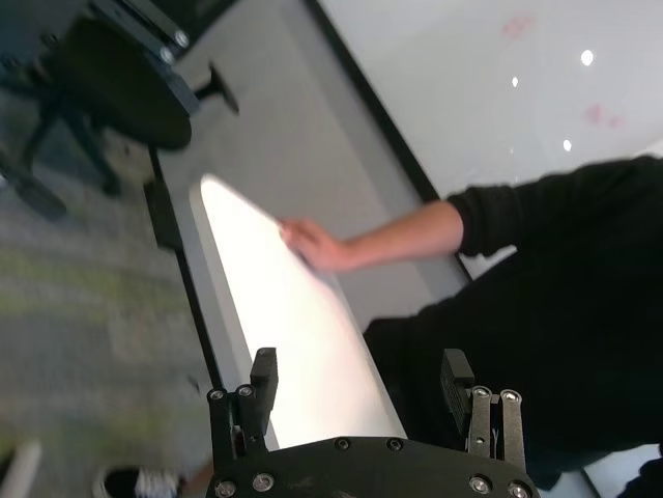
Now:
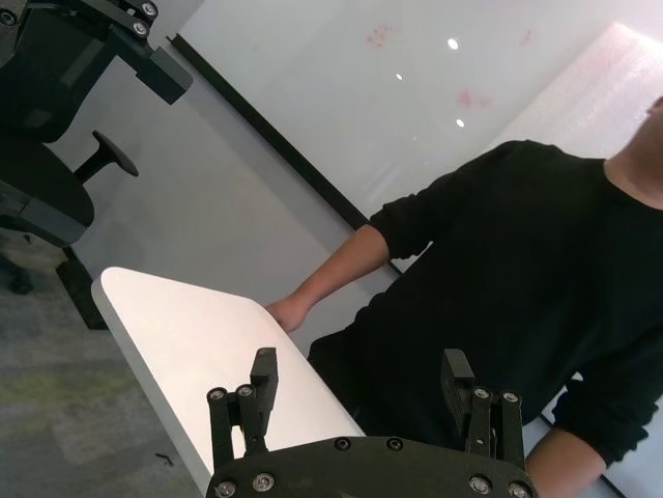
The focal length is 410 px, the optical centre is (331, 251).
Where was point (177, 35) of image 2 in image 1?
out of view
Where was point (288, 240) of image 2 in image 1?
[363, 214]
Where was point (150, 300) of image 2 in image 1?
[237, 223]
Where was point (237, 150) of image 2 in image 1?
[337, 114]
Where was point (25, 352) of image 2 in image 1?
[101, 250]
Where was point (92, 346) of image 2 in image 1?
[157, 262]
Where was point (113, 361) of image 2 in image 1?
[171, 282]
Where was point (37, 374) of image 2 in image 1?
[107, 272]
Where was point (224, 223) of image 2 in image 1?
[305, 181]
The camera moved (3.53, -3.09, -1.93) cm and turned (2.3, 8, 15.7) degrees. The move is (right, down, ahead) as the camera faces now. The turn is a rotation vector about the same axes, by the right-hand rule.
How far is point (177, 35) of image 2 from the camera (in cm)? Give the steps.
Same point in image 1: out of view, so can't triangulate
Depth by eye ≈ 178.6 cm
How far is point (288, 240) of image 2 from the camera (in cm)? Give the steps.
Same point in image 1: (363, 214)
Lens distortion: small
With the camera's turn undone = (363, 214) rotated by (-2.3, -8, -15.7) degrees = (297, 231)
Disparity in x = 297 − 288 = 9 px, too small to triangulate
Depth by eye ≈ 146.8 cm
